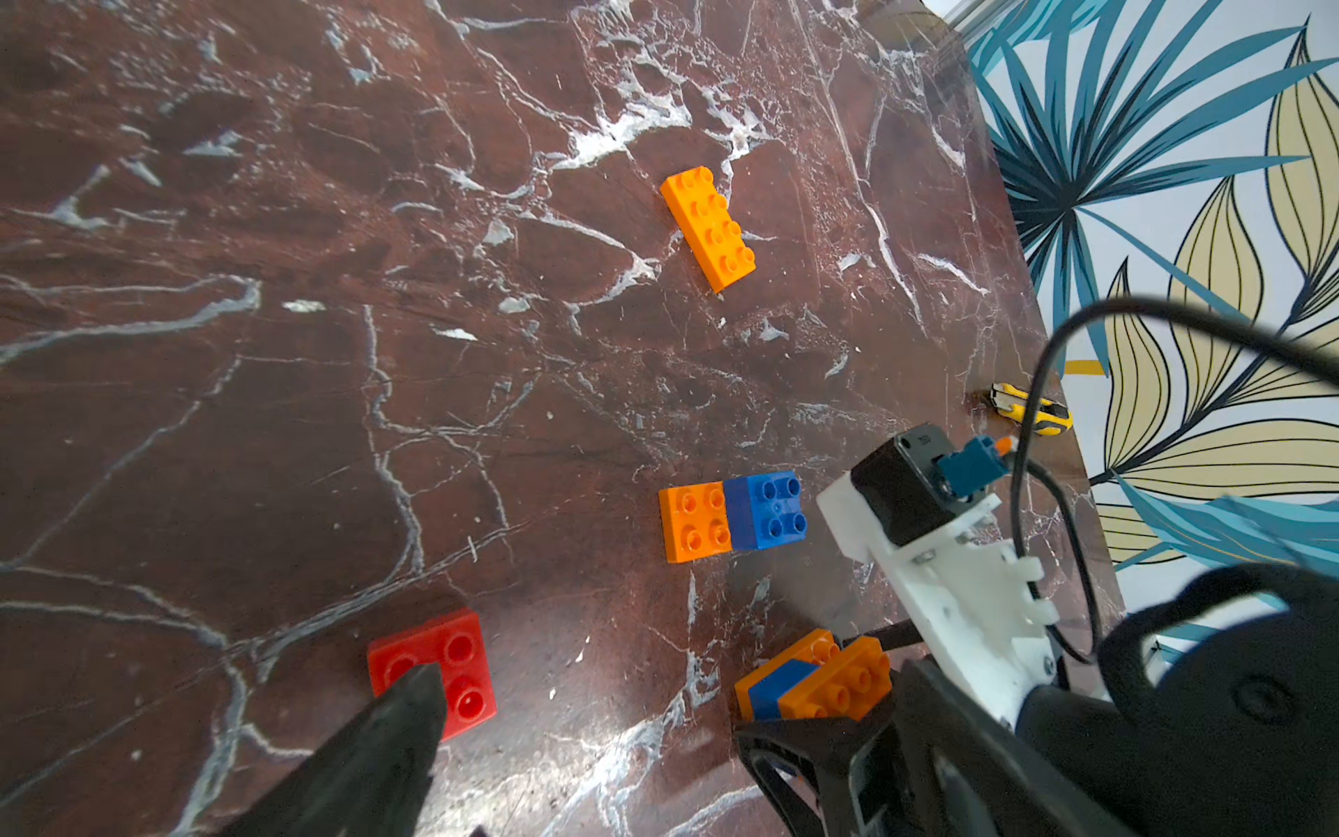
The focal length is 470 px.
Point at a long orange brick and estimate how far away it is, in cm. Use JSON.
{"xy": [709, 228], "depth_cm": 26.5}
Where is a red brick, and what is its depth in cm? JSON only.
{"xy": [462, 673], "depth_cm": 14.9}
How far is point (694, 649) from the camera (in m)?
0.218
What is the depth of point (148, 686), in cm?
12.7
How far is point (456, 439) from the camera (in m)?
0.182
